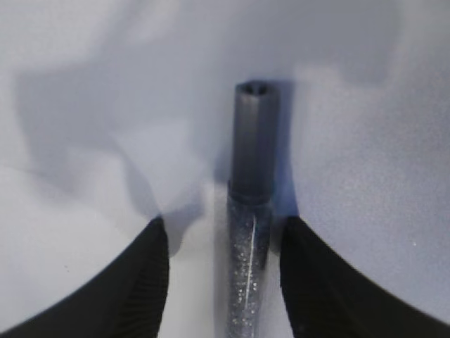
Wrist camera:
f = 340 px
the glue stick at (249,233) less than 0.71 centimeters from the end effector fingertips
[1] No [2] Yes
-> [1]
